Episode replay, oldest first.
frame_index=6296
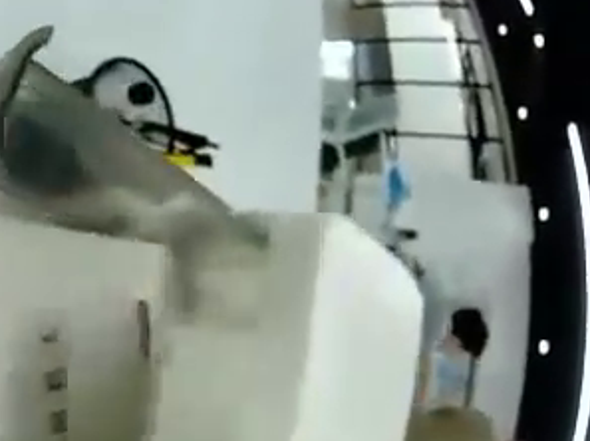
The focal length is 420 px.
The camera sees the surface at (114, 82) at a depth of 22.6 centimeters.
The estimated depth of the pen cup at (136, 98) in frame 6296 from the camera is 19.7 centimeters.
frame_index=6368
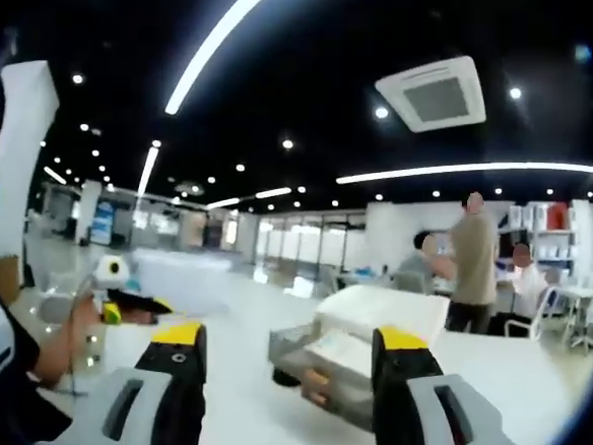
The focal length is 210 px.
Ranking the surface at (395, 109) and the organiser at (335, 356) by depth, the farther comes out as the surface at (395, 109).
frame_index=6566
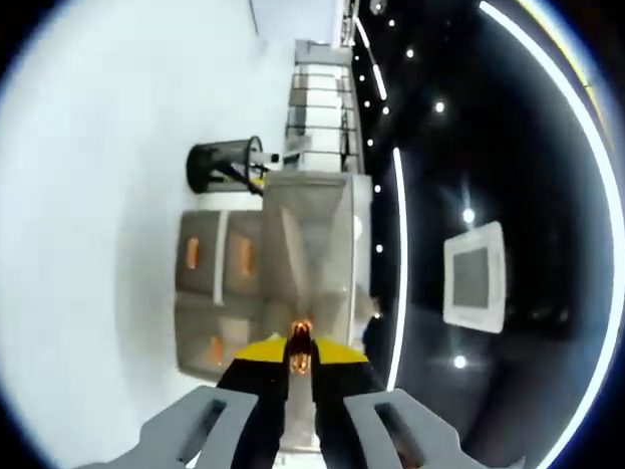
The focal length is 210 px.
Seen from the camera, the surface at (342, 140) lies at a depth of 480.6 centimeters.
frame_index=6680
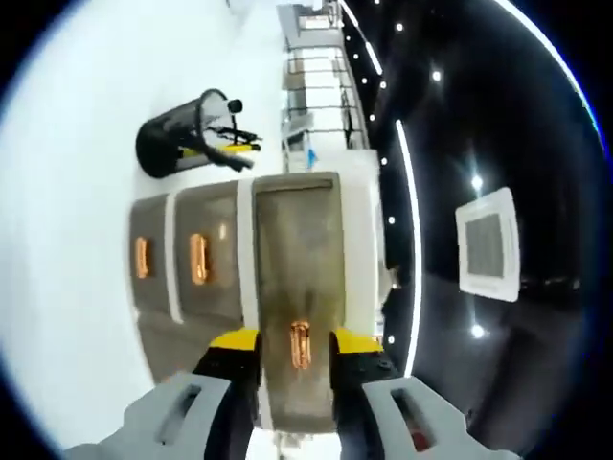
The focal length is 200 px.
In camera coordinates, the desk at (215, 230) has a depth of 13.1 centimeters.
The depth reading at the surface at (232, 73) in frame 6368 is 180.7 centimeters.
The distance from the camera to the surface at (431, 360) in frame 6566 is 245.2 centimeters.
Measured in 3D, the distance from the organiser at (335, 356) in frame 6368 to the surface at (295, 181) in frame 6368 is 471.3 centimeters.
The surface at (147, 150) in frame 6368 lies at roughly 350.6 centimeters from the camera.
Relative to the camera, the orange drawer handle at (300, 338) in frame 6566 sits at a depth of 10.8 centimeters.
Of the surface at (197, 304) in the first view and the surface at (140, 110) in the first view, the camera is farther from the surface at (140, 110) in the first view.
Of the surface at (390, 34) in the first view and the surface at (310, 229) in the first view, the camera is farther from the surface at (390, 34) in the first view.
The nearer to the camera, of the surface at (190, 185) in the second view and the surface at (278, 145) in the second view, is the surface at (278, 145) in the second view.
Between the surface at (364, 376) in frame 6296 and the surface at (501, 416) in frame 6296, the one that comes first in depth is the surface at (364, 376) in frame 6296.
